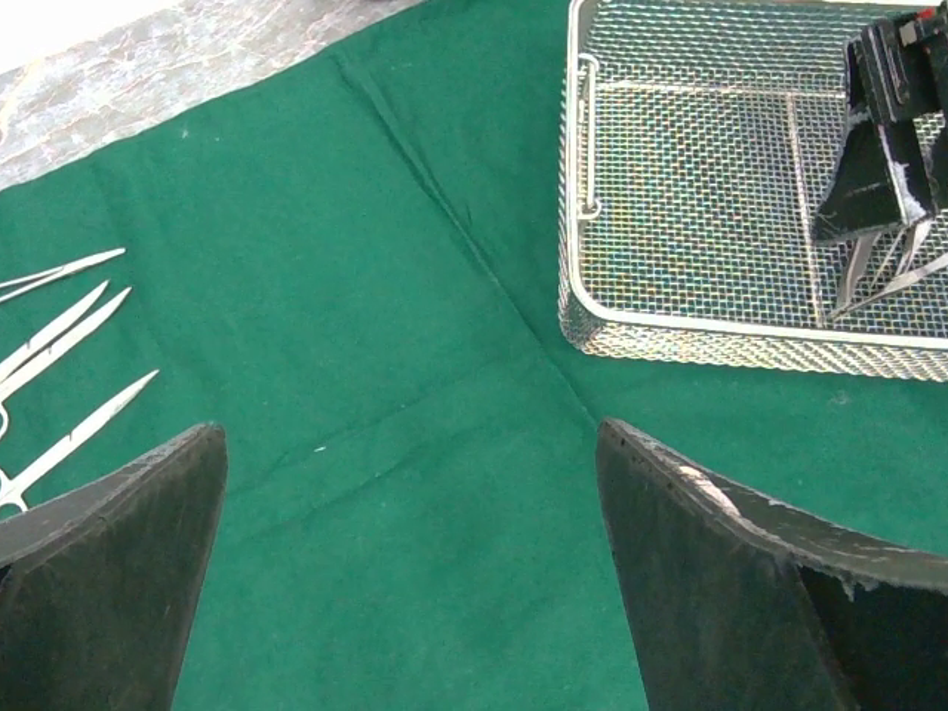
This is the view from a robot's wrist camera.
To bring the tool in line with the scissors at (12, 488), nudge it left.
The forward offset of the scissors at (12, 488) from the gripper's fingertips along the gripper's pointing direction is 10.4 cm.
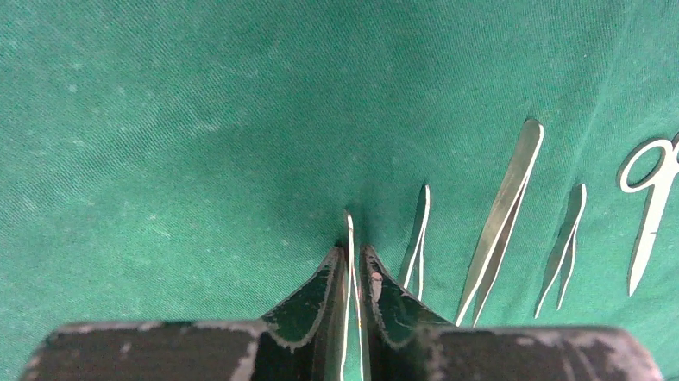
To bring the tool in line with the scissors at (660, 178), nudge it right.
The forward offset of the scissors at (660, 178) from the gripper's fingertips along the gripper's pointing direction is 4.4 cm.
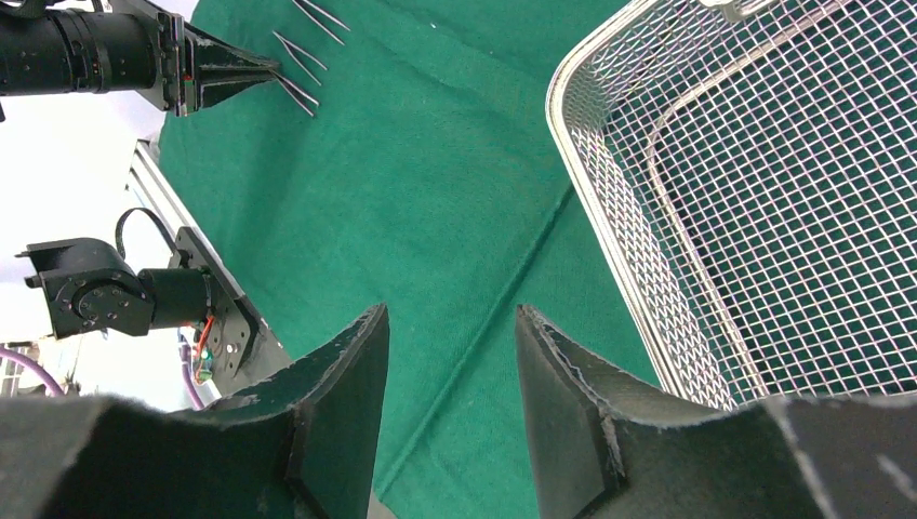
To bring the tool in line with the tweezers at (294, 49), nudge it left.
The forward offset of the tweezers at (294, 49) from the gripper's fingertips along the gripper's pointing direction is 33.7 cm.
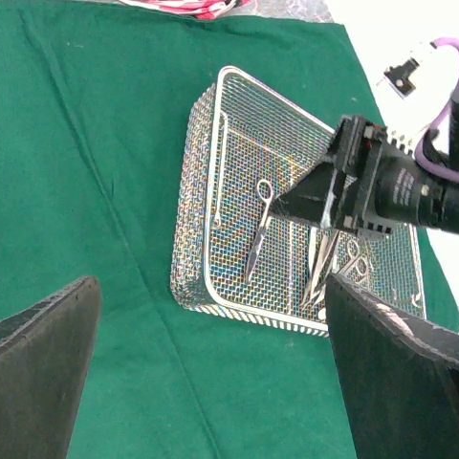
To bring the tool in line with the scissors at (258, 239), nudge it right.
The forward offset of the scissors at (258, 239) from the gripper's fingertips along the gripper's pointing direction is 21.0 cm.
